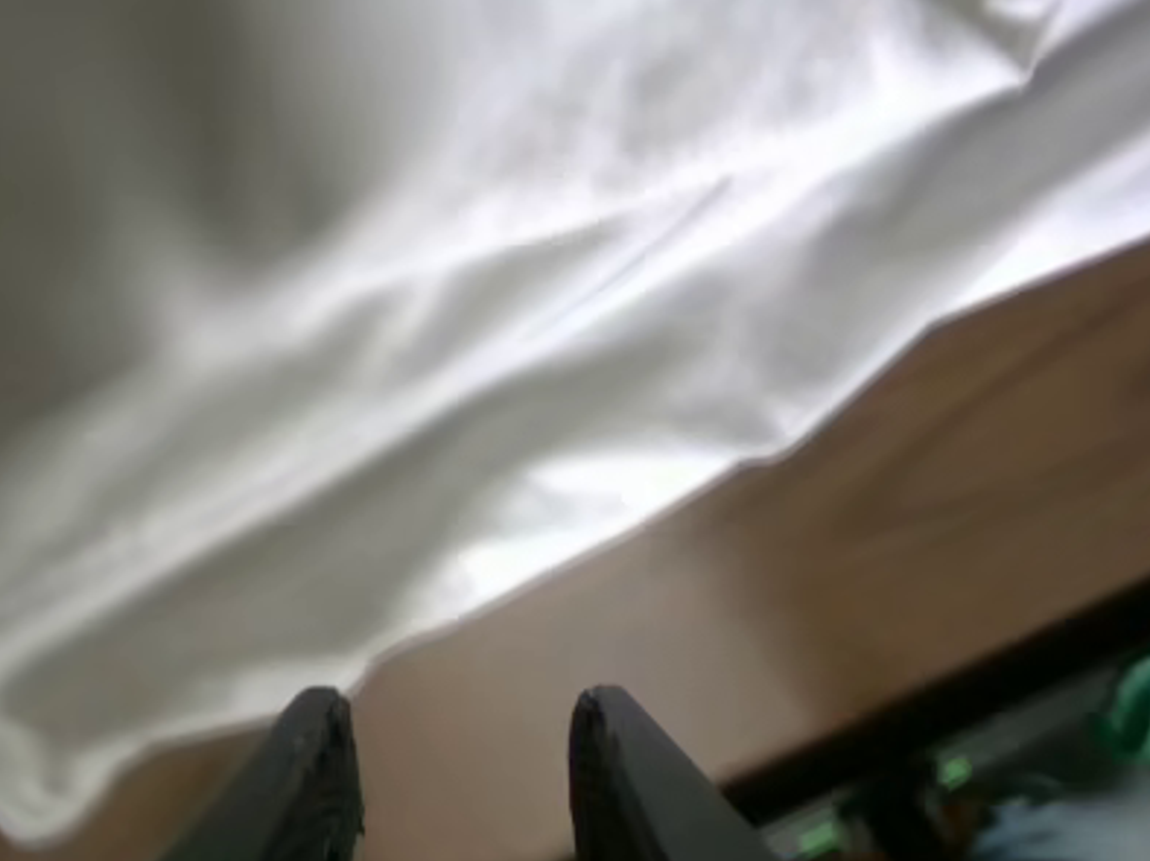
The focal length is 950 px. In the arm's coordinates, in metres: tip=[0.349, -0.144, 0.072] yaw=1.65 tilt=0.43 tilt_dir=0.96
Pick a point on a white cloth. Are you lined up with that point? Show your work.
White cloth: pixel (182, 267)
Going straight down, the gripper lands at: (294, 292)
Gap right in the image ≈ -0.016 m
Gap up in the image ≈ 0.007 m
Image right, in the arm's axes = (cos(yaw), sin(yaw)) = (cos(1.65), sin(1.65)) = (-0.079, 0.997)
Image up, in the arm's axes = (-sin(yaw), cos(yaw)) = (-0.997, -0.079)
Move = gap right × image right + gap up × image up = -0.016 × (-0.079, 0.997) + 0.007 × (-0.997, -0.079) = (-0.006, -0.017) m
New position = tip + move = (0.349, -0.144) + (-0.006, -0.017) = (0.343, -0.161) m
Distance to move = √((-0.006)² + (-0.017)²) = 0.018 m
Lined up (within 0.02 m)? 0.018 < 0.02, so yes
